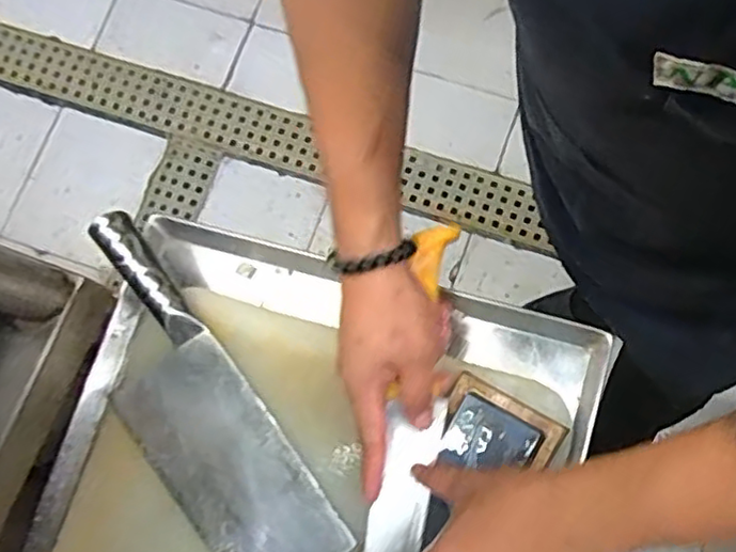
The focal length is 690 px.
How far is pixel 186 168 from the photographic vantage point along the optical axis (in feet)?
5.095

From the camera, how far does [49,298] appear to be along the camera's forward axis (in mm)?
502

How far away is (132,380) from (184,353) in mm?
42

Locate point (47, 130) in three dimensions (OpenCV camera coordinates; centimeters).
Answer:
(-62.4, -28.5, 161.3)

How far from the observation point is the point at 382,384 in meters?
0.457

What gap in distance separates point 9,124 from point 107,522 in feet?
4.249

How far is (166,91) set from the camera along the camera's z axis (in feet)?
5.315

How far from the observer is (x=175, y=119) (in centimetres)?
158.5

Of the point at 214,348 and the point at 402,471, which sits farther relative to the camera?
the point at 214,348

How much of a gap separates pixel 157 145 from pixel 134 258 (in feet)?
3.517

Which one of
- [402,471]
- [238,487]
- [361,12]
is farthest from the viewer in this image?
[238,487]

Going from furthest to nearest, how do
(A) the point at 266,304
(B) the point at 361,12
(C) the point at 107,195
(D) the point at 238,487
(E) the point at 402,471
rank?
(C) the point at 107,195 → (A) the point at 266,304 → (D) the point at 238,487 → (E) the point at 402,471 → (B) the point at 361,12

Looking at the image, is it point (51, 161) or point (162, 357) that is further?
point (51, 161)

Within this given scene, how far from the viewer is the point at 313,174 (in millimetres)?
1497

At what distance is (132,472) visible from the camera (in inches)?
22.14

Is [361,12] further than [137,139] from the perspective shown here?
No

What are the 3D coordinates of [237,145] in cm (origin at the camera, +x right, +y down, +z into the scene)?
(-24.8, -26.0, 153.9)

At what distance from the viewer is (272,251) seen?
60.7 centimetres

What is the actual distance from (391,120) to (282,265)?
0.662ft

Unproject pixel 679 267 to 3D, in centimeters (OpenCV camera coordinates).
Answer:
(25.7, -0.8, 53.0)

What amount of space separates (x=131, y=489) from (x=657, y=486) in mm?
401

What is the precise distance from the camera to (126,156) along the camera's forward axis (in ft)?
5.180

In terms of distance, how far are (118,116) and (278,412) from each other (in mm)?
1229
